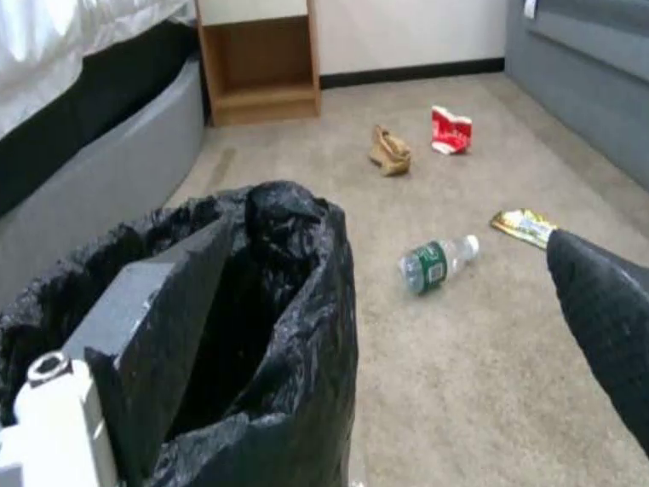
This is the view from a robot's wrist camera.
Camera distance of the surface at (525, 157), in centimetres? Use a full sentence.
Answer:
The depth of the surface at (525, 157) is 112 cm.
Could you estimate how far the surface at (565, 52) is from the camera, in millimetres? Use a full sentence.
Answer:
The surface at (565, 52) lies at roughly 1208 mm from the camera.
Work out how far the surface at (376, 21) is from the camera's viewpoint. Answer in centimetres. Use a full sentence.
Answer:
The distance from the camera to the surface at (376, 21) is 173 cm.
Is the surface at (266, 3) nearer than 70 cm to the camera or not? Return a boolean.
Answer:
False
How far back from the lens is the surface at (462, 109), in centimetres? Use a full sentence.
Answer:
The surface at (462, 109) lies at roughly 146 cm from the camera.
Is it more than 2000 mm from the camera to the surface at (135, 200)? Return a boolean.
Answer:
False
